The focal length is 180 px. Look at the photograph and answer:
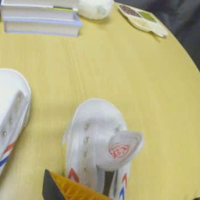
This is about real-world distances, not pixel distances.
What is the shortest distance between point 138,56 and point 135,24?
173mm

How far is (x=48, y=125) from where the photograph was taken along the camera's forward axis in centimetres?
24.4

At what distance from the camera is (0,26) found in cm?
34.0

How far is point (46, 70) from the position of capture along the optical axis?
0.995 feet

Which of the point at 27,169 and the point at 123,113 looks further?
the point at 123,113

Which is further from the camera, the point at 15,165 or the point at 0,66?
the point at 0,66

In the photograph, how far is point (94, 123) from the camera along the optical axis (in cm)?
22.2

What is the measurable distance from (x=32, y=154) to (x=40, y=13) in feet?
1.027

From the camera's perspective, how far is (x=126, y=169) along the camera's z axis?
0.701 ft

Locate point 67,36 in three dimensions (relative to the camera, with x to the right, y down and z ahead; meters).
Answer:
(-0.060, -0.160, 0.390)

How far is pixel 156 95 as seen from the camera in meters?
0.382

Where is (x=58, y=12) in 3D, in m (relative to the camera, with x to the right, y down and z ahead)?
(-0.065, -0.209, 0.348)

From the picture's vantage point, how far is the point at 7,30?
12.99 inches

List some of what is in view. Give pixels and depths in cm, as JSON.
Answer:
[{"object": "round wooden table", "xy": [143, 81], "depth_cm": 38.9}]

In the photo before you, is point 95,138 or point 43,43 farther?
point 43,43

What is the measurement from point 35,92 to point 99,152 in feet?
0.474

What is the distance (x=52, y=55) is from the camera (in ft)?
1.092

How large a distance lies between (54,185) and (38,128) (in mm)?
130
